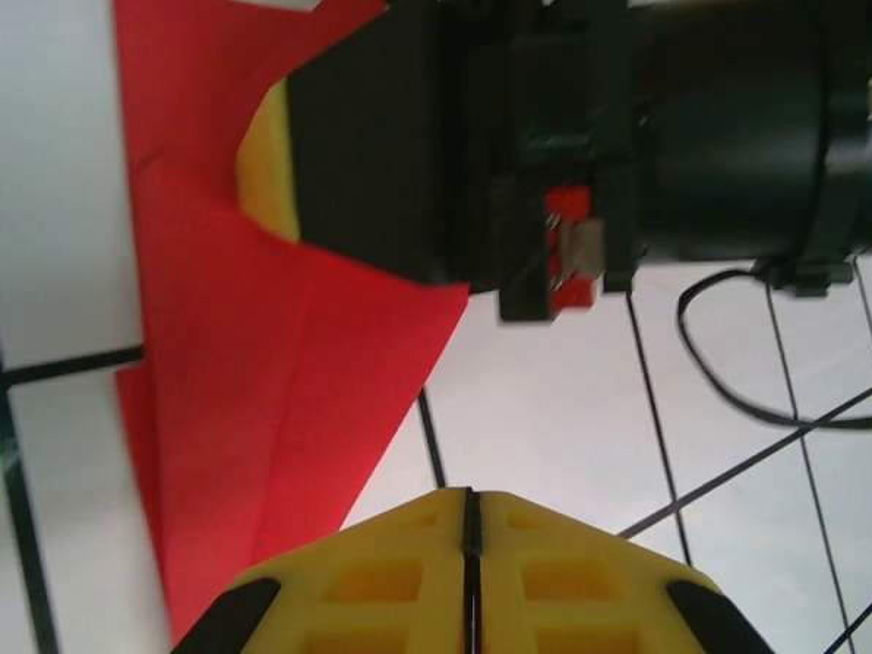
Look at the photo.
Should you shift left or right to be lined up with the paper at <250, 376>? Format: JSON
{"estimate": "left"}
